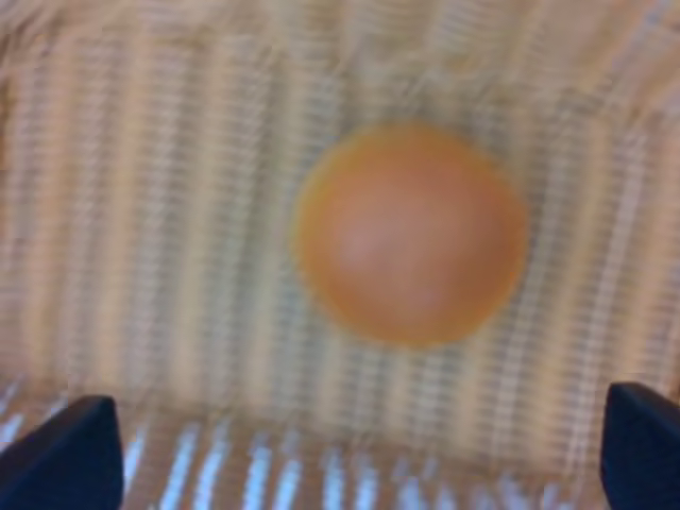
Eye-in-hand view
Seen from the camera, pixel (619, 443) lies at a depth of 11.2 centimeters.
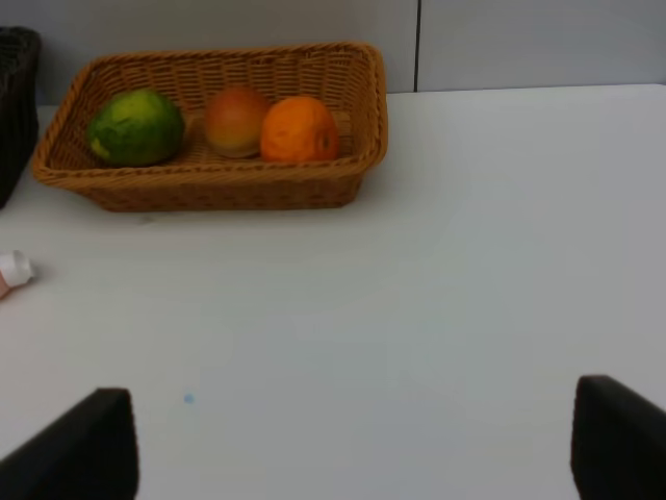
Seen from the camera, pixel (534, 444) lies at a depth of 40.6 centimeters.
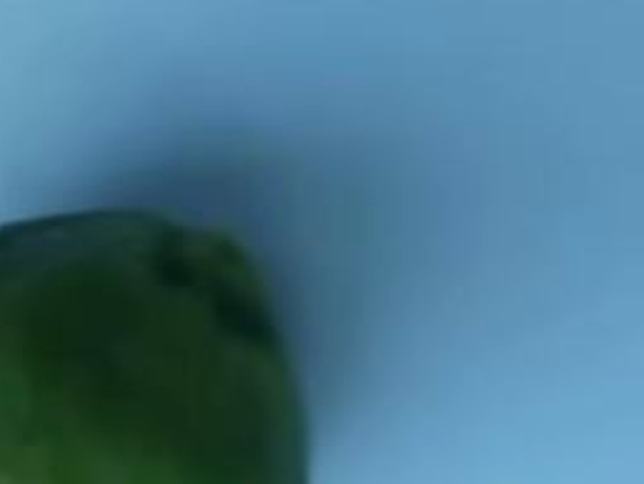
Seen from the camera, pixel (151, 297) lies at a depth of 17.4 centimeters.
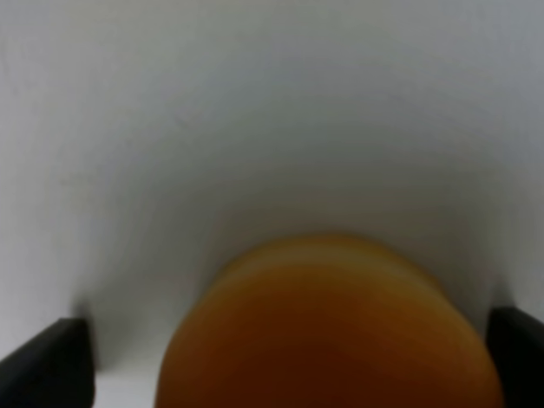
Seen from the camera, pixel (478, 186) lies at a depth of 11.9 centimeters.
